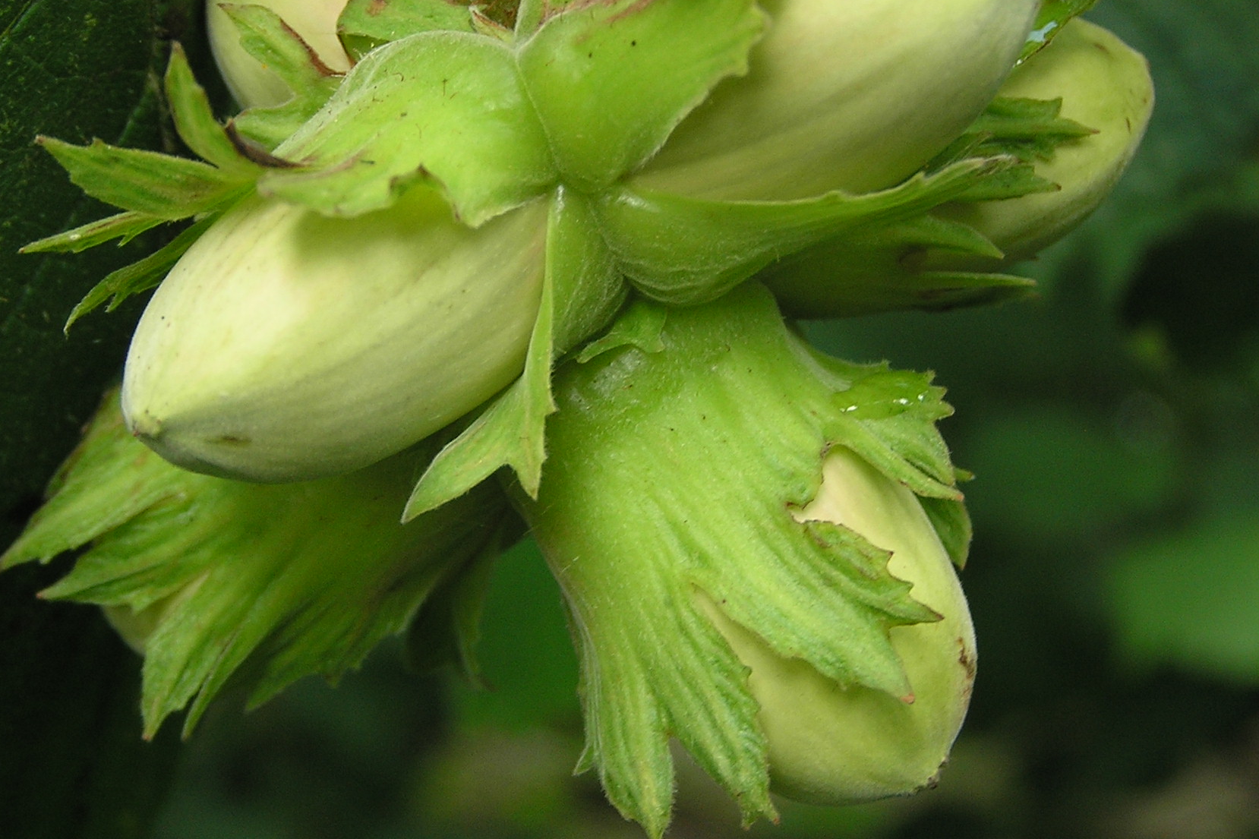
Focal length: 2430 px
**Question:** Let me know the depth of the pale green nut shell seen at 332,336. I need it in inches.
**Answer:** 4.2 in

**Question:** Let me know the depth of the leafy green husk seen at 717,531. I need it in inches.
**Answer:** 4.5 in

**Question:** Let me know the depth of the point at 778,436. I need it in inches.
**Answer:** 4.6 in

**Question:** Let me know the depth of the point at 708,695. I need it in inches.
**Answer:** 4.5 in

**Question:** Let me know the depth of the point at 263,222. I need it in inches.
**Answer:** 4.3 in

**Question:** Let me know the depth of the point at 761,742. I need it in inches.
**Answer:** 4.5 in

**Question:** What's the spatial distance between the leafy green husk seen at 717,531 and the pale green nut shell seen at 332,336 (inches)?
**Answer:** 0.8 in

